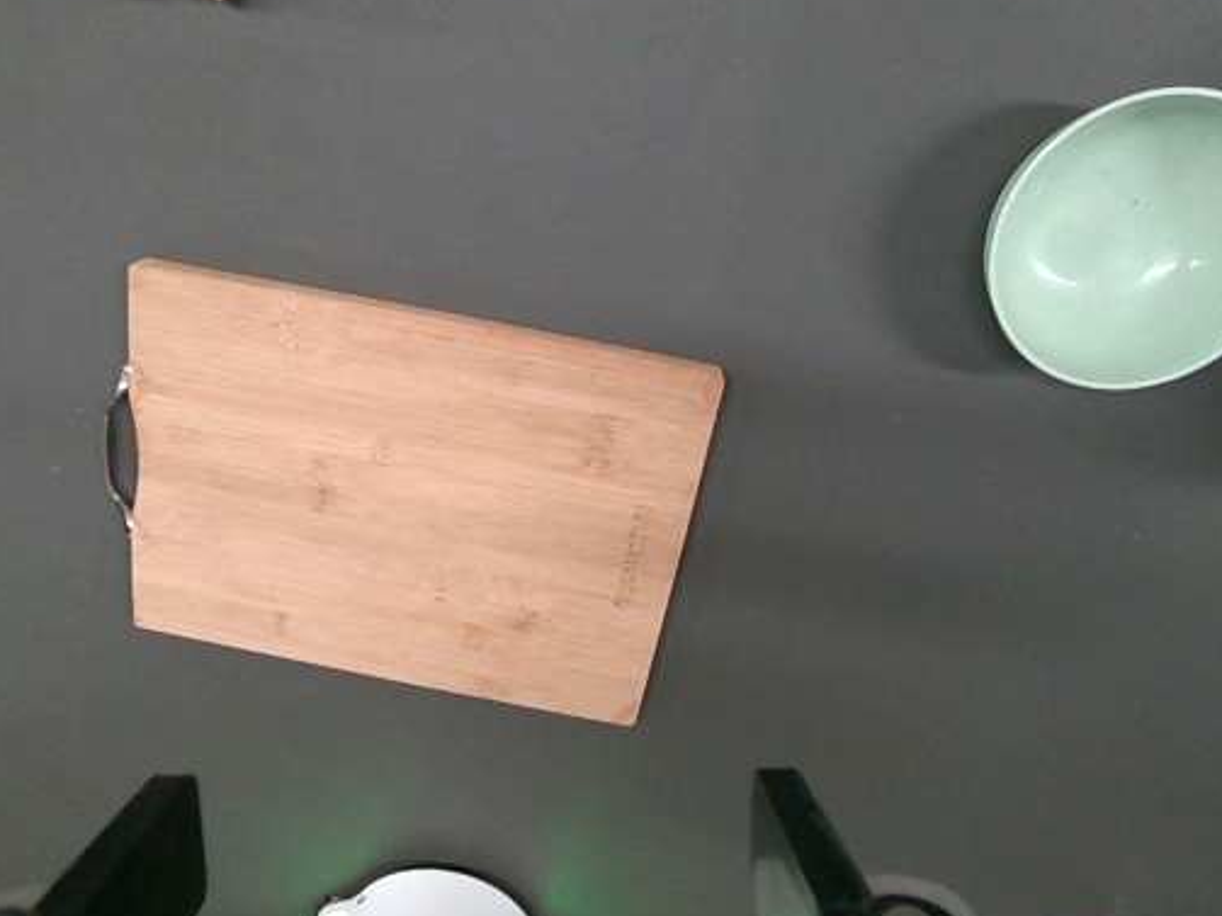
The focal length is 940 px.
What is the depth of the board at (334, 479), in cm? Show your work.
True size ≈ 32.7 cm
Edge pixels: (138, 441), (682, 548)
Size in the image = √((682 - 138)² + (548 - 441)²) = 554 px
Depth = focal length × true size / size in the image = 940 × 32.7 / 554 = 55.5 cm
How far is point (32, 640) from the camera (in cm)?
63.4
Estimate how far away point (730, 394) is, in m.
0.521
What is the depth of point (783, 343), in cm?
50.8
